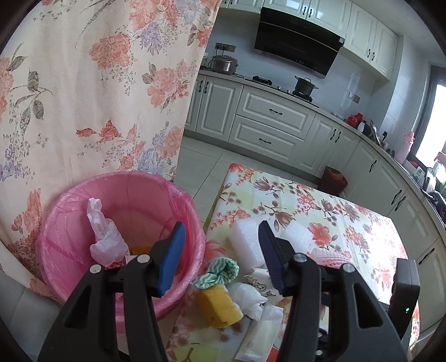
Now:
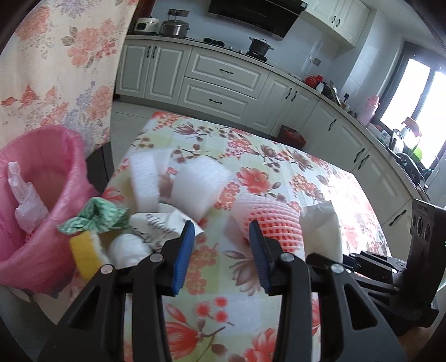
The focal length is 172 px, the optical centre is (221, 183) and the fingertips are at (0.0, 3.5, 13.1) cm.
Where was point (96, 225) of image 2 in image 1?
[224, 279]
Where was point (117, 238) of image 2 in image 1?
[233, 287]
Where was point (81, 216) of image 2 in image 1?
[211, 273]
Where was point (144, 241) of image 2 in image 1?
[258, 289]
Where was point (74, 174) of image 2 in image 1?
[201, 238]
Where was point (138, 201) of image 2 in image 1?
[251, 259]
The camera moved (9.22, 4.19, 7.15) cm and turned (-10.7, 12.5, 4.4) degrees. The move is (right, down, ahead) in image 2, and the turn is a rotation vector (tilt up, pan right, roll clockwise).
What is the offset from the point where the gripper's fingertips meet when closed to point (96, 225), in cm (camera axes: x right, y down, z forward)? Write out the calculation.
In image 1: (224, 279)
Lens distortion: too large to triangulate
Depth ≈ 13.5 cm
Right of the camera ≈ -12.5 cm
Down from the camera ≈ 4.2 cm
Offset = (right, down, depth) − fingertips = (-12.5, 4.2, 13.5) − (0.0, 3.5, 13.1) = (-12.5, 0.7, 0.4) cm
Would closing now pinch that exact spot? no
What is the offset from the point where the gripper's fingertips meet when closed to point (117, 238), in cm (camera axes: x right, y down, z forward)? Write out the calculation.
In image 1: (233, 287)
Lens distortion: too large to triangulate
Depth ≈ 15.1 cm
Right of the camera ≈ -11.0 cm
Down from the camera ≈ 5.8 cm
Offset = (right, down, depth) − fingertips = (-11.0, 5.8, 15.1) − (0.0, 3.5, 13.1) = (-11.0, 2.3, 2.0) cm
Would closing now pinch that exact spot? no
